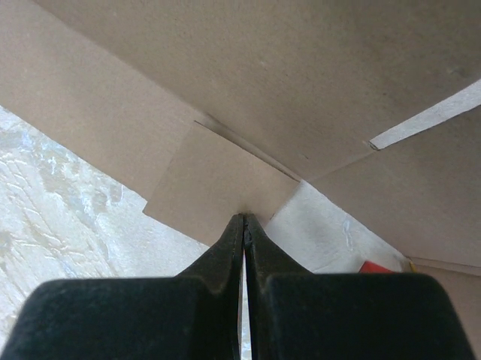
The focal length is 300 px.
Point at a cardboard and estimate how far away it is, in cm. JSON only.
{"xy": [213, 181], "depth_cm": 15.3}
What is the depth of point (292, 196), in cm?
15.2
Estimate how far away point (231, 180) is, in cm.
15.2
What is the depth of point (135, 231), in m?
0.168
